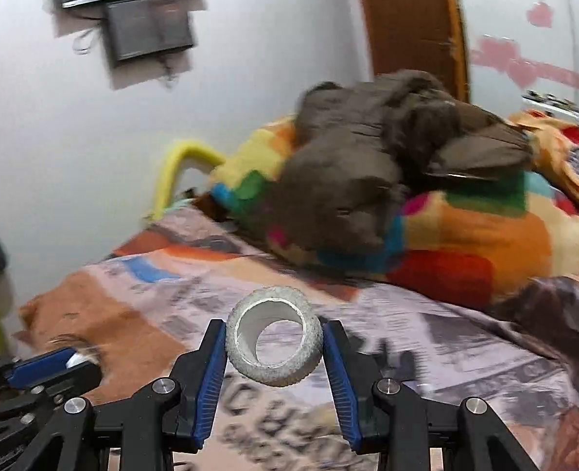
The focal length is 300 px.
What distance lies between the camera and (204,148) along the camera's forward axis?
4.445 ft

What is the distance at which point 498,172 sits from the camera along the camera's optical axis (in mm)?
378

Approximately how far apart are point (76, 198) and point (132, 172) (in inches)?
10.84

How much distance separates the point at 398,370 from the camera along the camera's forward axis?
0.915ft

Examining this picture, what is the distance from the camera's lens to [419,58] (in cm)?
208.3

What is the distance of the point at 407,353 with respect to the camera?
0.295m

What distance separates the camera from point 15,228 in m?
0.768

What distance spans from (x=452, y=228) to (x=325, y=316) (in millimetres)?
224

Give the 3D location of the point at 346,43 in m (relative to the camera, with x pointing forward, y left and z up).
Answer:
(2.183, -0.515, 1.667)

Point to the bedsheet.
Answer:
(163, 307)

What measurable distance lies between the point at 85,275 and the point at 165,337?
0.238m

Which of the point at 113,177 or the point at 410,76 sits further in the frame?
the point at 113,177

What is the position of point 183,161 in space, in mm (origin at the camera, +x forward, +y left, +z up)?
(1318, 492, 352)

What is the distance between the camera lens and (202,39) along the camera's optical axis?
1.213 m

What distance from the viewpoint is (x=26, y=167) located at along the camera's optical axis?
0.764 m

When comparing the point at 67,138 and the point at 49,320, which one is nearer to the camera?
the point at 49,320

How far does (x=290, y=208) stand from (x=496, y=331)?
0.334 metres
